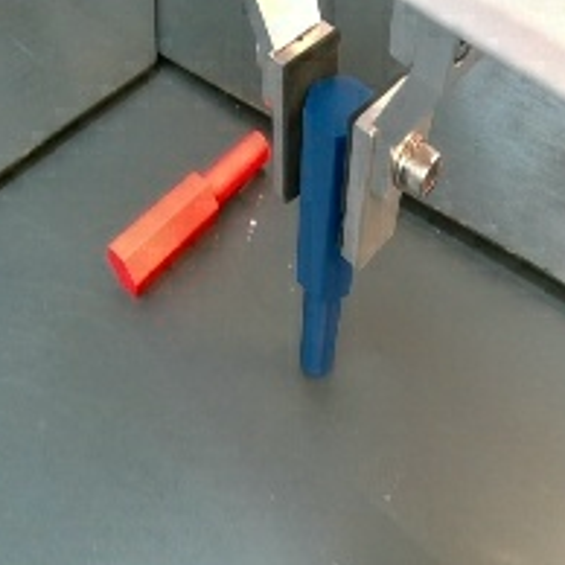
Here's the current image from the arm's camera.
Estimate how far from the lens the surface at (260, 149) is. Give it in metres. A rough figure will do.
0.27 m
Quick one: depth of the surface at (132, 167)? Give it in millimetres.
285 mm
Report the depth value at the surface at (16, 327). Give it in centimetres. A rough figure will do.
22 cm
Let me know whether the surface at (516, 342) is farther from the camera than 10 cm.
Yep
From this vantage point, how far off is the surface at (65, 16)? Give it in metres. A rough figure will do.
0.31 m
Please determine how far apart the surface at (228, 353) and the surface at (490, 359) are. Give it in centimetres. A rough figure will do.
12 cm
